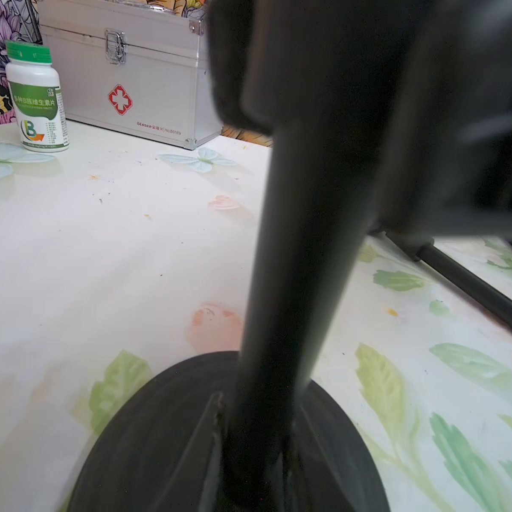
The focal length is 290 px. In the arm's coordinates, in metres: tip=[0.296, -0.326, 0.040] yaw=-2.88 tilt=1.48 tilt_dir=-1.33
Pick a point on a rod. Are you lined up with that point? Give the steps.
Rod: pixel (489, 301)
Going straight down, the gripper lands at: (236, 474)
Offset right in the image ≈ 0.198 m
Offset up in the image ≈ 0.121 m
Image right, in the arm's axes = (cos(yaw), sin(yaw)) = (cos(-2.88), sin(-2.88)) = (-0.966, -0.259)
Image up, in the arm's axes = (-sin(yaw), cos(yaw)) = (0.259, -0.966)
Move = offset right · image right + offset up · image up = 0.198 · (-0.966, -0.259) + 0.121 · (0.259, -0.966) = (-0.160, -0.168) m
Target = tip + move = (0.296, -0.326) + (-0.160, -0.168) = (0.136, -0.494) m
Length of the move = √((-0.160)² + (-0.168)²) = 0.232 m
Lined up (within 0.02 m)? 0.232 ≥ 0.02, so no
